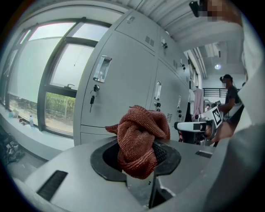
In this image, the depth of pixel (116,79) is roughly 22.8 cm.
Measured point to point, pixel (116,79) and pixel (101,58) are 10.5 cm apart.
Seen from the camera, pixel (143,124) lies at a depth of 7.8 cm.
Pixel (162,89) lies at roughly 36.0 cm from the camera.
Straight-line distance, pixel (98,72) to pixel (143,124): 23.3 cm.
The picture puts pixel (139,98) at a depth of 28.5 cm.
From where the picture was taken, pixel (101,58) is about 19.1 cm away.
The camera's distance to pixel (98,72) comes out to 19.4 cm.
